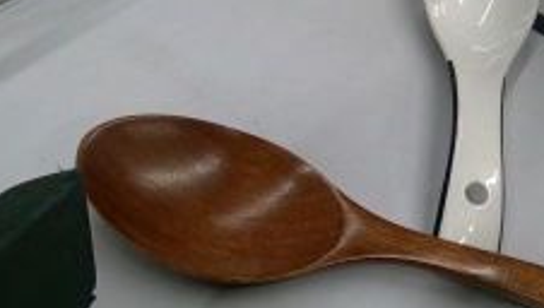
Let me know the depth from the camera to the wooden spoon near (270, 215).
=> around 131 mm
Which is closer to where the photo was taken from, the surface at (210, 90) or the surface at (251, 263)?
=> the surface at (251, 263)
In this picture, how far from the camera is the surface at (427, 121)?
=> around 165 mm
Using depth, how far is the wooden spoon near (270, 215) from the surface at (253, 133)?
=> around 34 mm
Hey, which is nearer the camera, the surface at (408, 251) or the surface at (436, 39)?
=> the surface at (408, 251)
